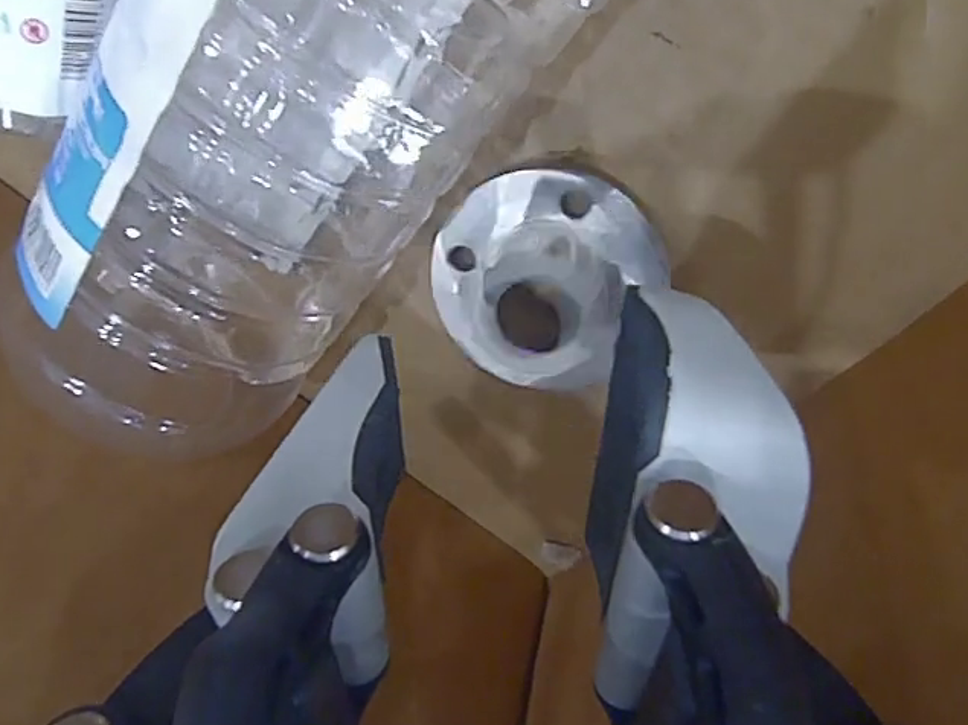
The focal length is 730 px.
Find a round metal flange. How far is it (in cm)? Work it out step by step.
Location: (540, 256)
Opposite edges: (482, 366), (606, 180)
Size in the image = √((606 - 482)² + (366 - 180)²) = 224 px
Actual size ≈ 5.2 cm
Depth = focal length × actual size / size in the image = 730 × 5.2 / 224 = 16.9 cm
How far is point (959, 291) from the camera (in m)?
0.156
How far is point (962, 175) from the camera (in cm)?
14.6
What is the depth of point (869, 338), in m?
0.168
